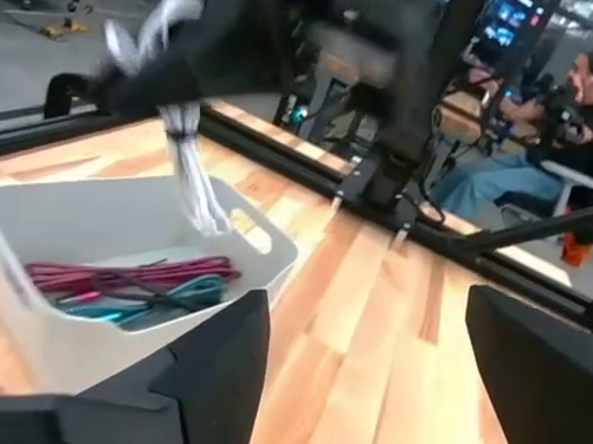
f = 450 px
how far left or right do the fingers have to go to be in line with the pale plastic tray seen at x=102, y=222
Answer in inches. A rough figure will do. Positive means right.

-8

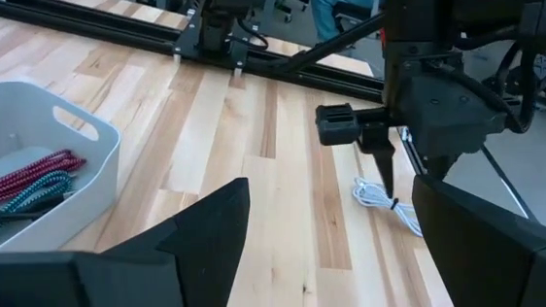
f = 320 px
how far left or right do the fingers have to go to be in line with the pale plastic tray seen at x=28, y=133
Answer in inches. A rough figure will do. Count right as positive.

-12

